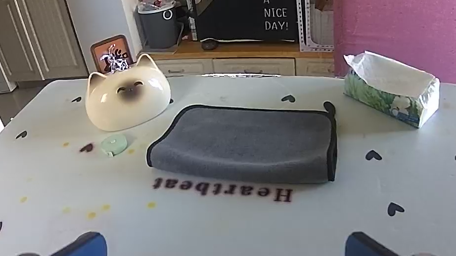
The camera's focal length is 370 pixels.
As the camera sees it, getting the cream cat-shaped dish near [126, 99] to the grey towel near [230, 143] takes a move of 20 centimeters to the right, 8 centimeters down and 6 centimeters back.
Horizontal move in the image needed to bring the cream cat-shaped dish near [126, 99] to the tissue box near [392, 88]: right.
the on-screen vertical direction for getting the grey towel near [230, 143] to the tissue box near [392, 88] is up
